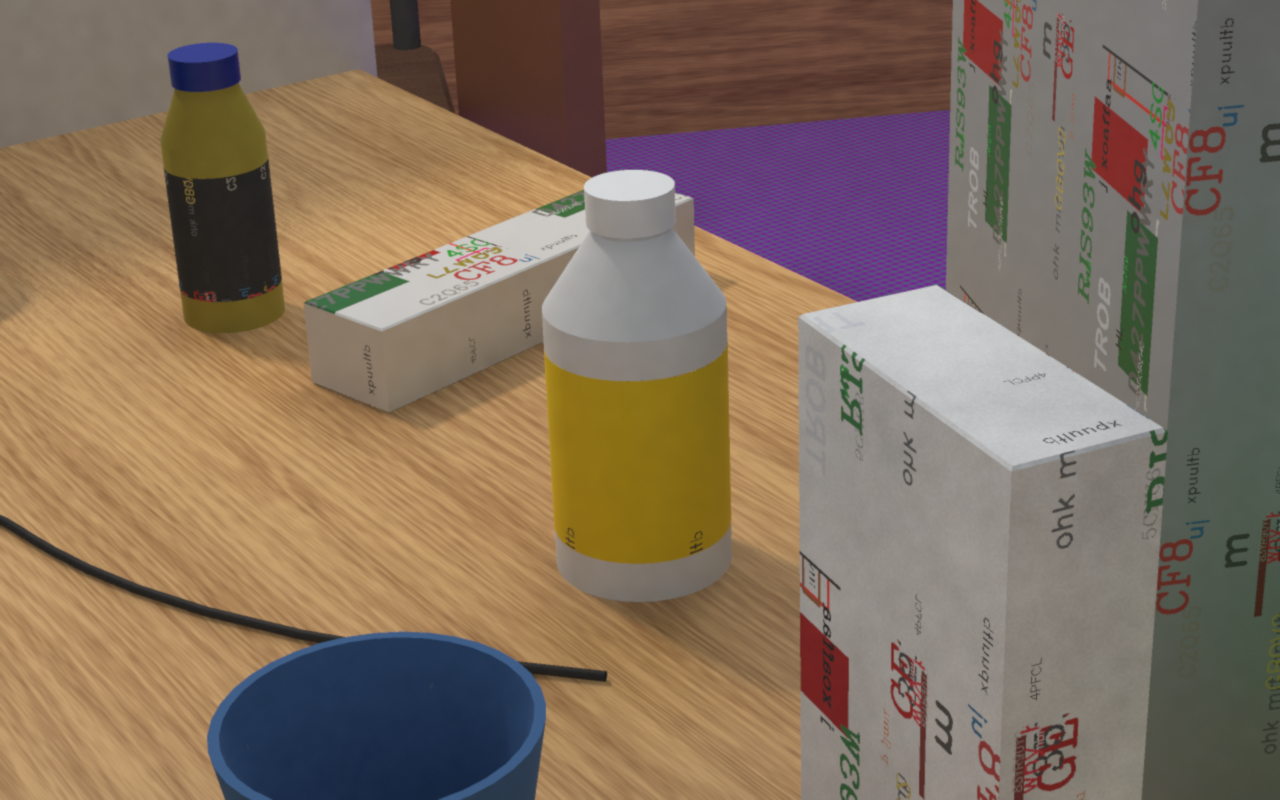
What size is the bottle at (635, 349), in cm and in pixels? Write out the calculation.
Physical span ≈ 14.8 cm
Opposite edges: (630, 170), (642, 601)
Apparent span = √((642 - 630)² + (601 - 170)²) = 431 px
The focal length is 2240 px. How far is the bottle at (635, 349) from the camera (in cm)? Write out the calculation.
Distance from the camera = focal length × physical span / apparent span = 2240 × 14.8 / 431 = 76.9 cm
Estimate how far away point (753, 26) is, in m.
3.375
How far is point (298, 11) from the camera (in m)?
1.321
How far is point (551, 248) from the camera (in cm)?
97.1
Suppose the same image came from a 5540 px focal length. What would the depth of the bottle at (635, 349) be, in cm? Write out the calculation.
Distance from the camera = focal length × physical span / apparent span = 5540 × 14.8 / 431 = 190.2 cm
